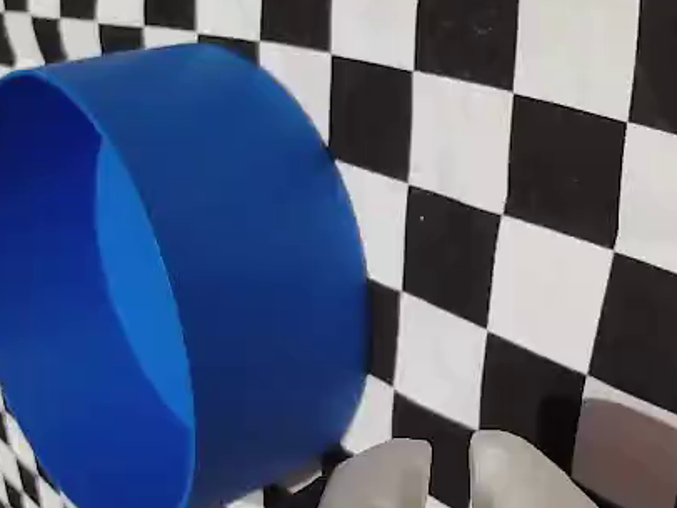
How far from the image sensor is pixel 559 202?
13.3cm

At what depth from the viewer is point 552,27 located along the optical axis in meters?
0.127

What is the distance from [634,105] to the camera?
12.0 centimetres

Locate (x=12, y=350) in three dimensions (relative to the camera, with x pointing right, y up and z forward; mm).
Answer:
(-84, -24, 219)

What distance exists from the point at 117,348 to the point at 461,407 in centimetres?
11.3

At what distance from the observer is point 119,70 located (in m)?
0.161

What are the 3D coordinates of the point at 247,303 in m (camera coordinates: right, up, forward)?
(-0.015, -0.008, 0.147)

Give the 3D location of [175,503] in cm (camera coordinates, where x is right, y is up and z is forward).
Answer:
(-3.6, -5.4, 19.0)

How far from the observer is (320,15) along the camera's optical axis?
0.160 m

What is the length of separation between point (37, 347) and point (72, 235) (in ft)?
0.102

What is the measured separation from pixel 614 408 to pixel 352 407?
5.8 cm

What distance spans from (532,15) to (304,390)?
0.076 m

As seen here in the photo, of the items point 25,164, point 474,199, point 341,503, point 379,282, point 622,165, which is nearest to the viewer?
point 341,503

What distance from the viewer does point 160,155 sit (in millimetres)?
145

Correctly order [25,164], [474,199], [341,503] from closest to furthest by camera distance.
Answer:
[341,503] → [474,199] → [25,164]

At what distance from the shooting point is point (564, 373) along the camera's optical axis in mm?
140

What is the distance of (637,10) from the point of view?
0.380 feet

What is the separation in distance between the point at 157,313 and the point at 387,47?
0.344 feet

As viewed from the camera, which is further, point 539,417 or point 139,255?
point 139,255

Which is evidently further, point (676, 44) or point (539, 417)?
point (539, 417)

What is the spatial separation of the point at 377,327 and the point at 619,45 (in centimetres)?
7.3

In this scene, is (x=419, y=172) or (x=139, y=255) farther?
(x=139, y=255)

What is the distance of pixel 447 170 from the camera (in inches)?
5.83
